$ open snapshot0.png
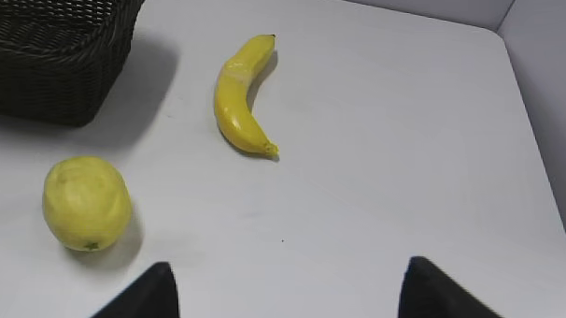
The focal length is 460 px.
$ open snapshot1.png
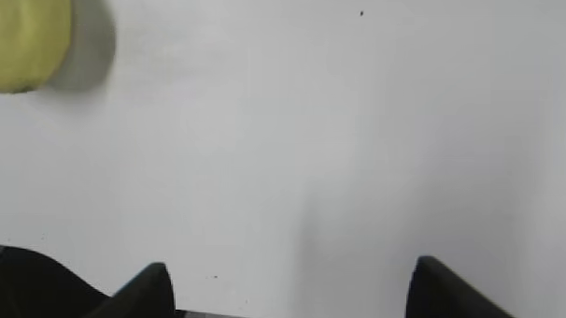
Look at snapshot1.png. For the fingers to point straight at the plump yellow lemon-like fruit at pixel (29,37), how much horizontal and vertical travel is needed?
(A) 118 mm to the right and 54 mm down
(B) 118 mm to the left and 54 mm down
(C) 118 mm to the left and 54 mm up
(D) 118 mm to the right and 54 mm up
C
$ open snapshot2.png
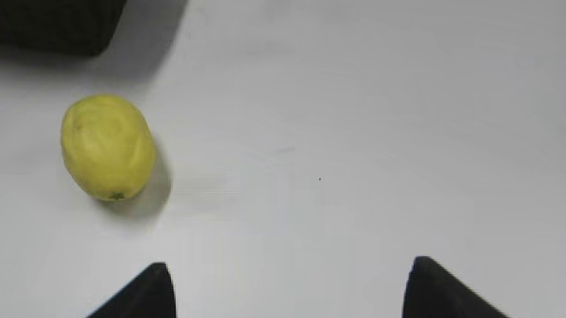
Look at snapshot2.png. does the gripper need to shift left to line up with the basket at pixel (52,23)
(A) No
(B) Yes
B
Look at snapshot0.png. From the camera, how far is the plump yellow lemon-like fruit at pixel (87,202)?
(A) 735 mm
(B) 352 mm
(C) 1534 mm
B
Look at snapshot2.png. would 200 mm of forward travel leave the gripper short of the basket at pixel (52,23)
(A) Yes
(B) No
A
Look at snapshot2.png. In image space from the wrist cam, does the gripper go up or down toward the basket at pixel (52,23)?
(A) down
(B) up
B
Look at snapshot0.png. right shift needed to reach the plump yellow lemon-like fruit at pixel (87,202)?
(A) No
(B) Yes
A
